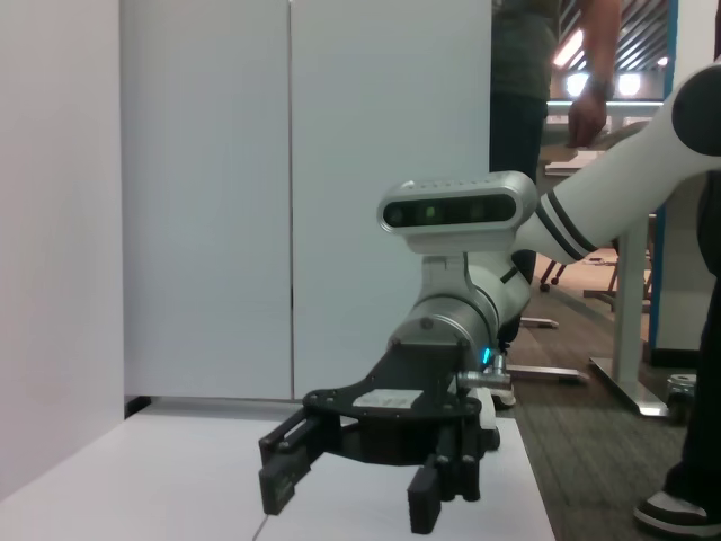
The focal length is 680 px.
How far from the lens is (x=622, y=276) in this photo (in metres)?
3.106

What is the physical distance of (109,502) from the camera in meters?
0.994

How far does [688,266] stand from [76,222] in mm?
2969

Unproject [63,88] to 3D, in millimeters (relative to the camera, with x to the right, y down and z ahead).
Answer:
(-467, -300, 1121)

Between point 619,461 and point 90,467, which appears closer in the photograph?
point 90,467

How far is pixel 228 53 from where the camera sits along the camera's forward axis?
1.294 metres

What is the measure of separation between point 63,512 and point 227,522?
0.234 m

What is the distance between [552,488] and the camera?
84.11 inches

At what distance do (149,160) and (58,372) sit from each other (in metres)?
0.441

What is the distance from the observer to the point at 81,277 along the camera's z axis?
118.9cm

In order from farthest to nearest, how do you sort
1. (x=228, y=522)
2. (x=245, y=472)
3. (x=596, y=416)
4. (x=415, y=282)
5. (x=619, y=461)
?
(x=596, y=416), (x=619, y=461), (x=415, y=282), (x=245, y=472), (x=228, y=522)

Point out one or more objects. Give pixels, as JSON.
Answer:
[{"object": "person", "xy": [541, 68]}]

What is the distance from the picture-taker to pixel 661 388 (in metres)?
3.179

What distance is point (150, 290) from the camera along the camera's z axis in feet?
4.485

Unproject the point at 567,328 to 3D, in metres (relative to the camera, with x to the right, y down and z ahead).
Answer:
(1.385, 0.355, 4.454)

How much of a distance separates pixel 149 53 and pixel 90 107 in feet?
0.592

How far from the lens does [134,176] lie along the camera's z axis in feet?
4.401

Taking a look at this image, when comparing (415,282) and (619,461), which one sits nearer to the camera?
(415,282)
